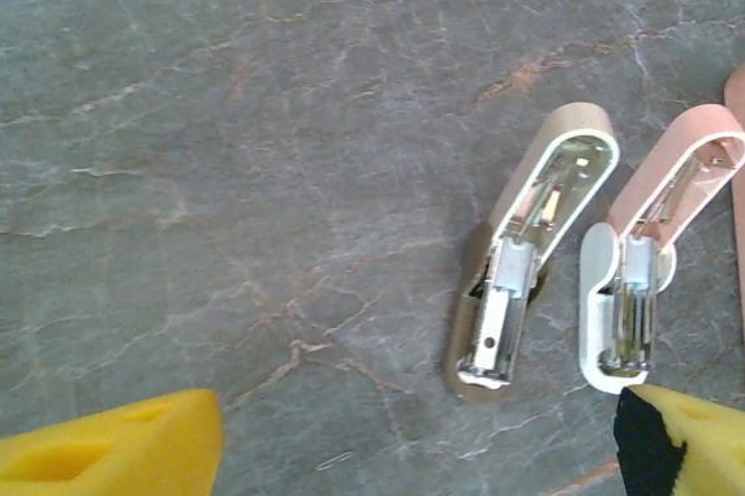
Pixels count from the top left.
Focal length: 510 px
**Question:** Gripper needs to go left or right to reach the opened pink stapler located at (658, 251)?
**Answer:** Right.

**Question:** Along the approach vector, what's the offset from the TCP to the opened pink stapler located at (658, 251)? Answer in centimetres.
**Answer:** 10.7cm.

